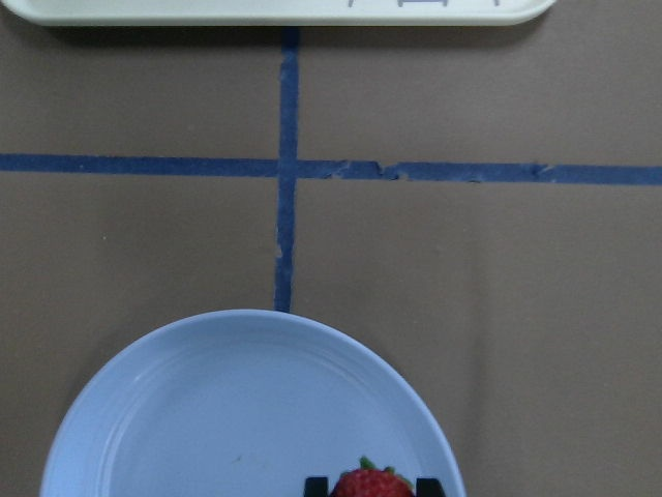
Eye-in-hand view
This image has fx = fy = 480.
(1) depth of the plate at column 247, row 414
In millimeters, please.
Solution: 246
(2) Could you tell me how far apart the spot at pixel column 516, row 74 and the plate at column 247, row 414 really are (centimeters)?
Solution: 22.4
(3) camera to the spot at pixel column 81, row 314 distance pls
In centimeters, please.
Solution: 25.7
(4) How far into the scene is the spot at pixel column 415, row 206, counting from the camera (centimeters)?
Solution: 24.7
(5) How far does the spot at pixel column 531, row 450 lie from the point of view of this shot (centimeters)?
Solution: 23.7
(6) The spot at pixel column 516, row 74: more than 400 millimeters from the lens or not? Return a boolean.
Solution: false
